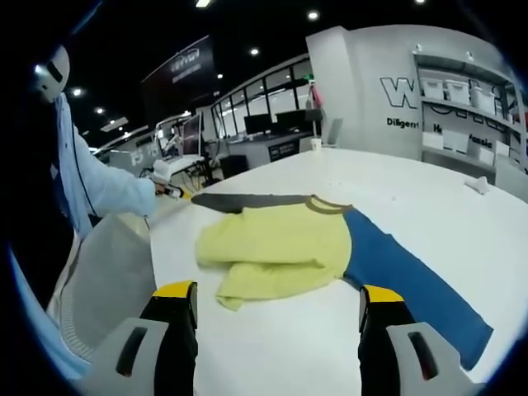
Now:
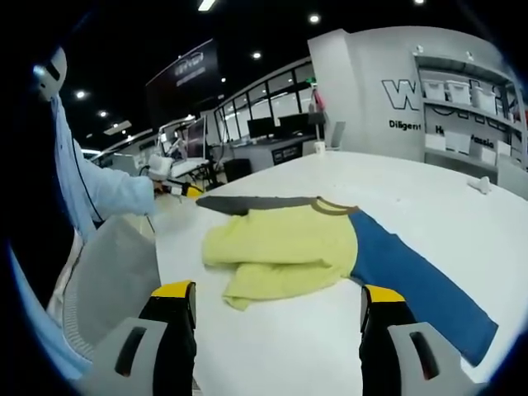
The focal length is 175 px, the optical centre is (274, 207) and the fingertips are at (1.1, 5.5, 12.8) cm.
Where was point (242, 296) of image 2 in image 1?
[235, 296]
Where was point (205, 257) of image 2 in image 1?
[198, 256]
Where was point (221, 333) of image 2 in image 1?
[215, 333]
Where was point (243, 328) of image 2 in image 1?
[239, 328]
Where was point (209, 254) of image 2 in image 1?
[204, 253]
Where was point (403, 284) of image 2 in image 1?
[398, 285]
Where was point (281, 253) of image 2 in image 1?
[276, 253]
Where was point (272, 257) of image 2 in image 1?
[267, 257]
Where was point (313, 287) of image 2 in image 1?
[306, 287]
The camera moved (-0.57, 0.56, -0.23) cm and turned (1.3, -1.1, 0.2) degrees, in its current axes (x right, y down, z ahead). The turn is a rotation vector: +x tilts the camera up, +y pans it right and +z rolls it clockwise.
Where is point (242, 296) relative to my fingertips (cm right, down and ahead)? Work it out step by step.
In image 1: (235, 296)
Lens distortion: too large to triangulate
Estimated depth ≈ 24.0 cm
Right of the camera ≈ -5.0 cm
Down from the camera ≈ 13.7 cm
From the fingertips = (right, down, depth) - fingertips = (-5.0, 13.7, 24.0) - (1.1, 5.5, 12.8) = (-6.1, 8.2, 11.2) cm
Between the fingers? no
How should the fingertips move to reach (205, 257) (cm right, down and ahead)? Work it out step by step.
In image 1: (198, 256)
Lens distortion: small
Without the rotation = (198, 256) rotated by (-1.3, 1.1, -0.2) degrees = (202, 260)
Shift in x = 202 - 205 = -3 px, too small to triangulate
Estimated depth ≈ 31.4 cm
Right of the camera ≈ -13.7 cm
Down from the camera ≈ 9.9 cm
From the fingertips = (right, down, depth) - fingertips = (-13.7, 9.9, 31.4) - (1.1, 5.5, 12.8) = (-14.8, 4.4, 18.6) cm
Between the fingers? no
